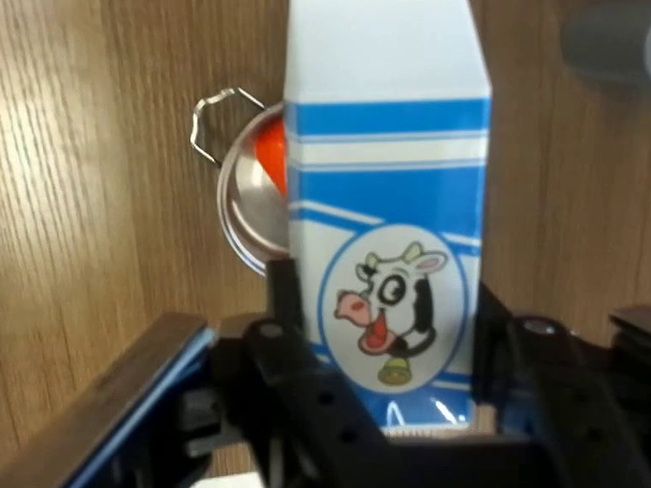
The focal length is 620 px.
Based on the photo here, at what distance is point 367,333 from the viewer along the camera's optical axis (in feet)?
0.456

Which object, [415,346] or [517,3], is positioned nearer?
[415,346]

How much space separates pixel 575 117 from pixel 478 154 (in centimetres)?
25.8

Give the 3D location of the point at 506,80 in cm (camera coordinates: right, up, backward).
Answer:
(9.6, 8.8, -34.3)

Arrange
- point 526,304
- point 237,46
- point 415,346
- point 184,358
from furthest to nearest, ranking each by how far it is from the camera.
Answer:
point 526,304
point 237,46
point 415,346
point 184,358

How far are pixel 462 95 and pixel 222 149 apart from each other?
21.0cm

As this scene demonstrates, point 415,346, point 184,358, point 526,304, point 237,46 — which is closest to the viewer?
point 184,358

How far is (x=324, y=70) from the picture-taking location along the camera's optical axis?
0.426 feet

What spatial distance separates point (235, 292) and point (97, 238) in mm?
82

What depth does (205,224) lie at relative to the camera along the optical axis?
13.12 inches

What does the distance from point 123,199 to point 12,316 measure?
9.1 centimetres

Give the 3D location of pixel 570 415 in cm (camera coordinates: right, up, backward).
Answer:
(3.7, -2.6, -9.8)

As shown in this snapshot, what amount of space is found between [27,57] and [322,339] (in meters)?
0.229

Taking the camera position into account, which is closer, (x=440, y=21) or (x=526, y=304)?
(x=440, y=21)

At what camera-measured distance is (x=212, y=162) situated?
0.323m

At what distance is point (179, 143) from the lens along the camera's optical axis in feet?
1.031

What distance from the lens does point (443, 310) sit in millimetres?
140

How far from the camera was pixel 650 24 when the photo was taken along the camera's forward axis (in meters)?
0.283

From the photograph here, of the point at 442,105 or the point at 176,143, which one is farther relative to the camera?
the point at 176,143

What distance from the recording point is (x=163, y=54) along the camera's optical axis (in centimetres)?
29.7

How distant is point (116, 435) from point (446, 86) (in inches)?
3.56

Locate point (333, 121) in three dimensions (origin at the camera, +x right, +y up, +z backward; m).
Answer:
(0.002, 0.025, -0.128)

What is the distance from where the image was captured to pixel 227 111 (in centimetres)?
31.4
